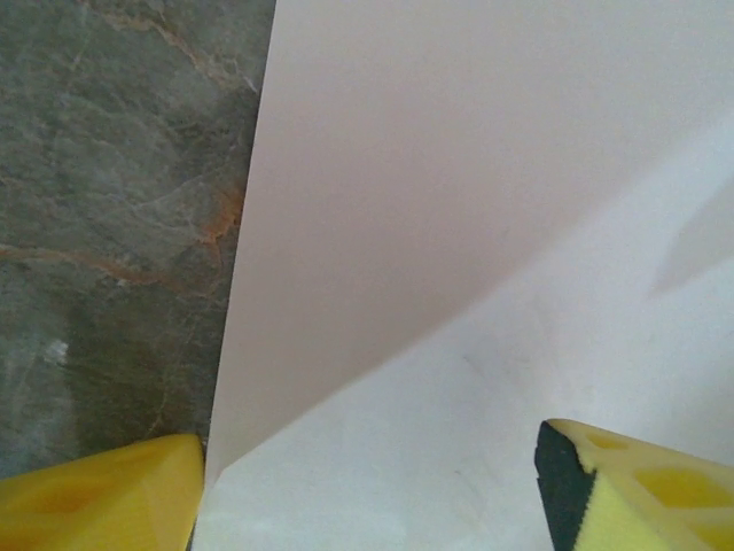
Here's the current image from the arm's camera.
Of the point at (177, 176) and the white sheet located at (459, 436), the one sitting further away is the white sheet located at (459, 436).
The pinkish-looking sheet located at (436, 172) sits nine centimetres from the camera.
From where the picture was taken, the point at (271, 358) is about nine centimetres away.
